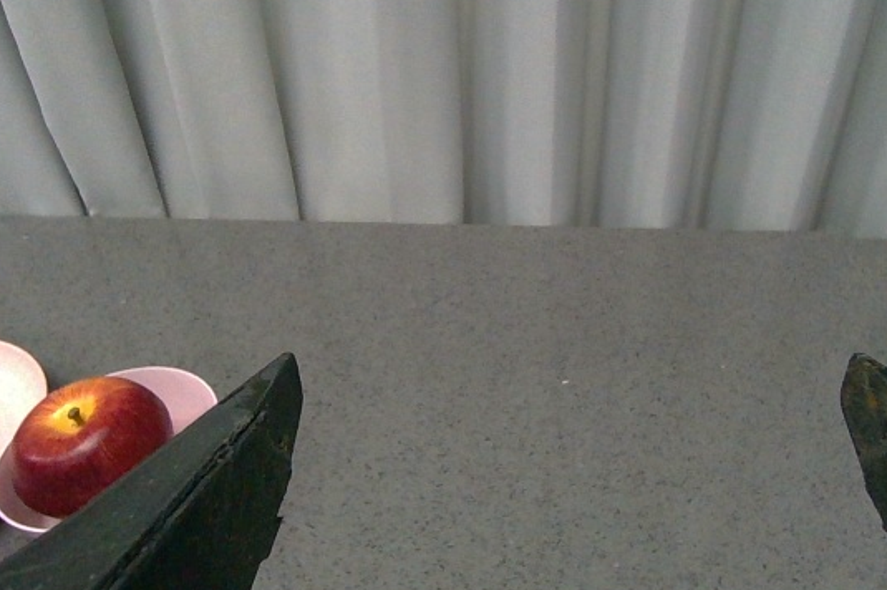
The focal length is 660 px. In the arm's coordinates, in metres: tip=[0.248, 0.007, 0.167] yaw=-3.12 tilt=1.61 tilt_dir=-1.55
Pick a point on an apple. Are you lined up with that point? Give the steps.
Apple: at (87, 443)
Going straight down, the gripper lands: below the picture
Error right in the picture: about -0.234 m
Error up in the picture: about 0.174 m
Picture right, in the arm's axes = (cos(yaw), sin(yaw)) = (cos(-3.12), sin(-3.12)) = (-1.000, -0.022)
Picture up, in the arm's axes = (-sin(yaw), cos(yaw)) = (0.022, -1.000)
Move = error right * picture right + error up * picture up = -0.234 * (-1.000, -0.022) + 0.174 * (0.022, -1.000) = (0.238, -0.169) m
New position = tip + move = (0.248, 0.007) + (0.238, -0.169) = (0.486, -0.162) m
Distance to move = sqrt(0.238^2 + (-0.169)^2) = 0.292 m
Lined up (within 0.02 m)? 0.292 >= 0.02, so no
